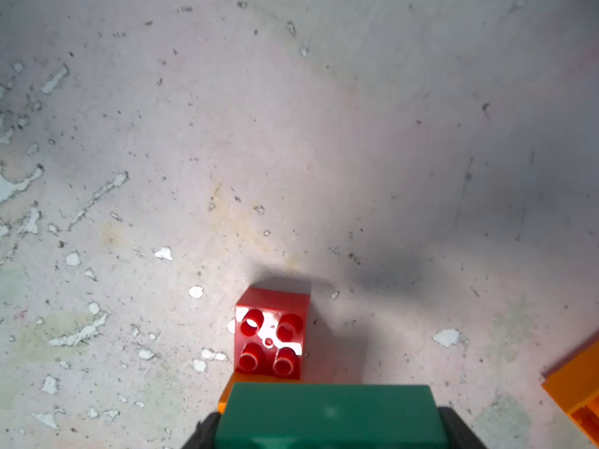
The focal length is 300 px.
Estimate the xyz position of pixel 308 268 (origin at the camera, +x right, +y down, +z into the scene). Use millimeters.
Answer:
(5, 21, 150)

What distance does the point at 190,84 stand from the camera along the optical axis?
0.144 m

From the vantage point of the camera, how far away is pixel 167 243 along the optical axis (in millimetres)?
159

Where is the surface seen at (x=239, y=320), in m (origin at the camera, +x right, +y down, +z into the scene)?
(-0.026, 0.040, 0.133)

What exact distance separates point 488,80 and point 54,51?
0.190 meters

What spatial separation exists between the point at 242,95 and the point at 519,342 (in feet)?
0.569

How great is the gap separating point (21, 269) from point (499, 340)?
251 mm

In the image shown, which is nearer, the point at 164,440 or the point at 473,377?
the point at 473,377

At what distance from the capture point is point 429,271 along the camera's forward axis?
14.2 cm

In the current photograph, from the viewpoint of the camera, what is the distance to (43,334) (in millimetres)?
178

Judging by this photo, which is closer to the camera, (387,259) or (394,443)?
(394,443)

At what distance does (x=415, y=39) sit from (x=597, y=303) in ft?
0.468

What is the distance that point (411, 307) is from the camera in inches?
5.74

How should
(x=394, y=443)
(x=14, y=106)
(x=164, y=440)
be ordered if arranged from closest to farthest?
1. (x=394, y=443)
2. (x=14, y=106)
3. (x=164, y=440)

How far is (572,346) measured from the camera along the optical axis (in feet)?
0.452

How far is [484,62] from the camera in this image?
4.92 inches

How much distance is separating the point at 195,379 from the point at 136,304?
0.165ft

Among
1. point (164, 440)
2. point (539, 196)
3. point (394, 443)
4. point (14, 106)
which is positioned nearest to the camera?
point (394, 443)

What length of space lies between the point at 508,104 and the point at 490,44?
0.078 feet

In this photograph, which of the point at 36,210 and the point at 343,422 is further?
the point at 36,210

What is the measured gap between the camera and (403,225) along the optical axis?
0.140 meters

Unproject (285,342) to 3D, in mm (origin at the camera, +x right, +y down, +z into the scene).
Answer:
(-6, 48, 130)

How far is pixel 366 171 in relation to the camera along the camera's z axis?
0.139 metres
